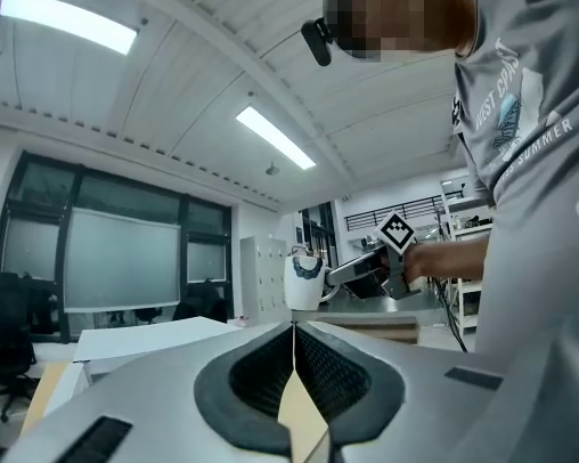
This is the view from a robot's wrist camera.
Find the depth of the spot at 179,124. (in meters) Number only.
1.71
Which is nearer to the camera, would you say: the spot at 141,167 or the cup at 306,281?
cup at 306,281
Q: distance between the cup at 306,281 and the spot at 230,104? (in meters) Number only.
2.07
